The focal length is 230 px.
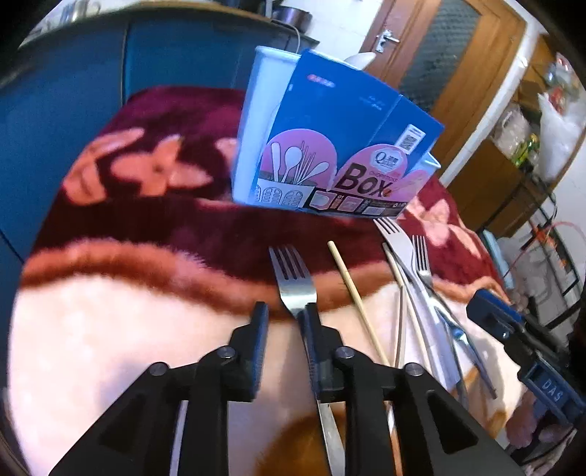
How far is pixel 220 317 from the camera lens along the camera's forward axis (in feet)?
0.379

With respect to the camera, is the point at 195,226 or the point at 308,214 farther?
the point at 308,214

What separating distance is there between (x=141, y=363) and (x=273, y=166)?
144 millimetres

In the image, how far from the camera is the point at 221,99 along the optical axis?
0.296m

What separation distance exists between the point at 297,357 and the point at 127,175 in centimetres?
20.8

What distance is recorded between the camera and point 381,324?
14.1 centimetres

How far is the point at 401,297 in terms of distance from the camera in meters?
0.159

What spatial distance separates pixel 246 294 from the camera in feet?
0.416

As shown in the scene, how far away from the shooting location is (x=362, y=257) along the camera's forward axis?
0.565 feet

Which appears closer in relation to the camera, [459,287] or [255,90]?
[255,90]

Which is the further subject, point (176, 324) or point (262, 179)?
point (262, 179)

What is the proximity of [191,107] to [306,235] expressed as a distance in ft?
0.863

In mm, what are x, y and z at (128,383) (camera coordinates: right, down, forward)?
(-81, 67, 78)

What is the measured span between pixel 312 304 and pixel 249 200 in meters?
0.098

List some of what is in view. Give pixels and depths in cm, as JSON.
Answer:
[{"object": "steel fork", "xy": [295, 278], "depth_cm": 13.9}, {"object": "blanket", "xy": [109, 321], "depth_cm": 9.2}]

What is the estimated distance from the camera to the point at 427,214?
29.8cm

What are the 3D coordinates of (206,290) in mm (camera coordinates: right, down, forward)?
(-46, 23, 120)

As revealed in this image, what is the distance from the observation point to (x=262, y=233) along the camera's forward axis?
0.156 metres
